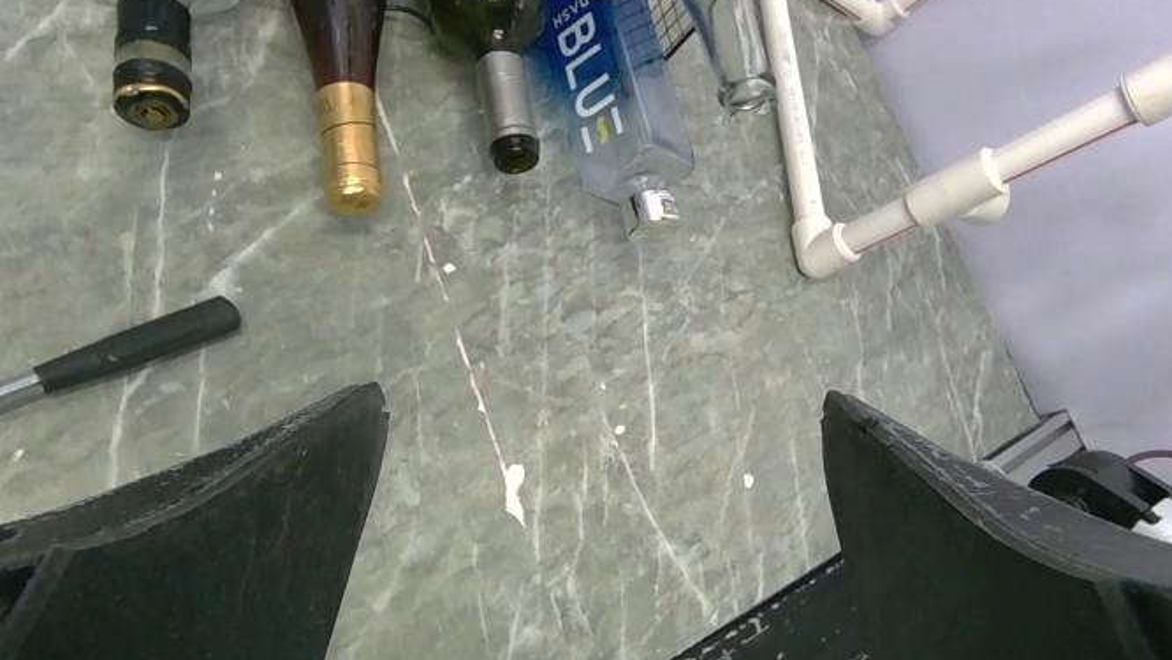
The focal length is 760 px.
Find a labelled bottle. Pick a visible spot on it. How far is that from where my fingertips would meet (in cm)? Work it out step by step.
Where the fingertips would meet: at (600, 406), depth ≈ 14.9 cm
Labelled bottle: at (599, 39), depth ≈ 48.2 cm
Ahead = object depth − fingertip depth = 48.2 − 14.9 = 33.3 cm
Right of the fingertips ≈ -1.4 cm
Down from the fingertips ≈ -19.3 cm
Total distance = √(ahead² + right² + down²) = √(33.3² + (-1.4)² + (-19.3)²) = 38.5 cm
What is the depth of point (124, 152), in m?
0.364
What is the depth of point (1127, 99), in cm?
44.0
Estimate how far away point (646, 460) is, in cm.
47.6
